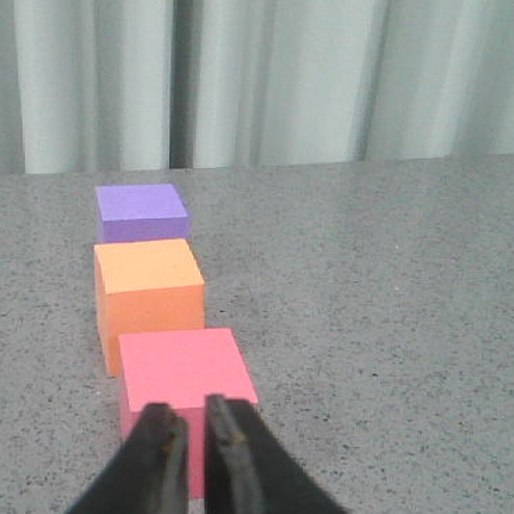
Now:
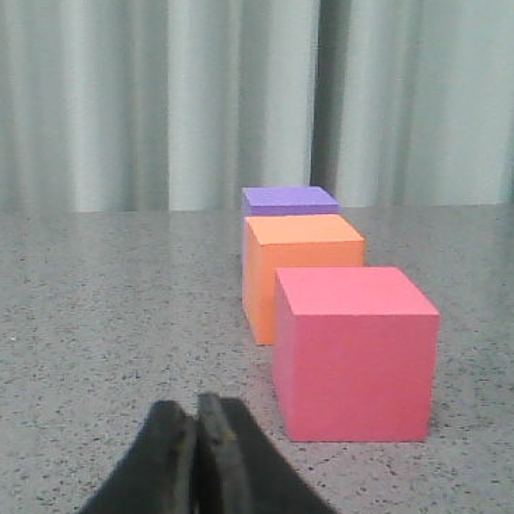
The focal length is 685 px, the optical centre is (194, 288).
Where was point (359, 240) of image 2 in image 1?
[200, 283]
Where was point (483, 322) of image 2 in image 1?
[313, 333]
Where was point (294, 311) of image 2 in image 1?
[130, 405]
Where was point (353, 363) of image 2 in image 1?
hidden
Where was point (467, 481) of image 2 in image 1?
out of view
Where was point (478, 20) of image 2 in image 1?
out of view
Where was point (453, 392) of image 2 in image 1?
[277, 428]
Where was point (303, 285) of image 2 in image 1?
[141, 362]
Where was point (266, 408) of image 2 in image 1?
hidden
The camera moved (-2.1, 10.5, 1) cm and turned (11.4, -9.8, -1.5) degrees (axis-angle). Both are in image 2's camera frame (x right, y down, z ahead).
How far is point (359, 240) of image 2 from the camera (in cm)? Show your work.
In image 1: (200, 283)
Lens distortion: small
Without the rotation = (200, 283) rotated by (-11.4, 9.8, 1.5) degrees = (318, 424)
Shift in y = 424 − 240 = 184 px
Pixels from centre = 424 − 288 = 136 px
Depth = (focal length × move down − pixels from centre × move ahead) / shift = (685 × 10.5 − 136 × 1) / 184 = (7192.5 − 136) / 184 = 7056.5 / 184 = 38.4 cm
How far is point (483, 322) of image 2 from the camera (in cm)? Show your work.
In image 1: (313, 333)
Lens distortion: small
Without the rotation = (313, 333) rotated by (-11.4, 9.8, 1.5) degrees = (442, 485)
Shift in y = 485 − 322 = 163 px
Pixels from centre = 485 − 288 = 197 px
Depth = (focal length × move down − pixels from centre × move ahead) / shift = (685 × 10.5 − 197 × 1) / 163 = (7192.5 − 197) / 163 = 6995.5 / 163 = 42.9 cm
